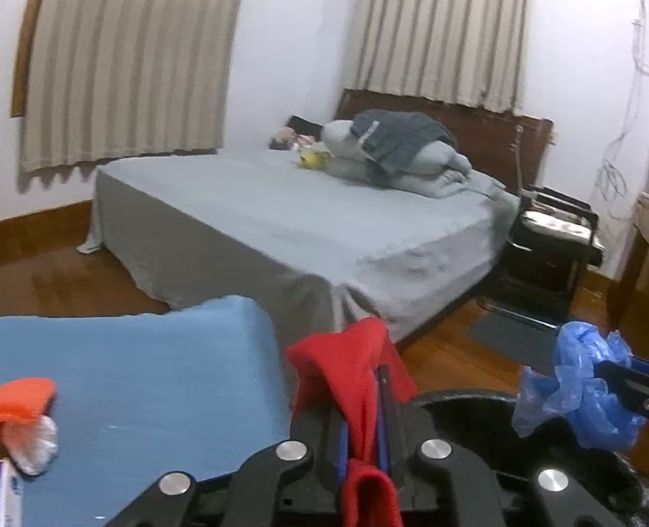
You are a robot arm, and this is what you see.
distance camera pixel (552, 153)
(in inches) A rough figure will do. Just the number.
78
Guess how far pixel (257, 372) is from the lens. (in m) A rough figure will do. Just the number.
0.42
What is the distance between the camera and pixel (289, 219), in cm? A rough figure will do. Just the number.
110
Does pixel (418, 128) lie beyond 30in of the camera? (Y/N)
Y
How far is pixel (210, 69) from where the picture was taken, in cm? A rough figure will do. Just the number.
235
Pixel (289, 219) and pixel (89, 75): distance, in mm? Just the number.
1790
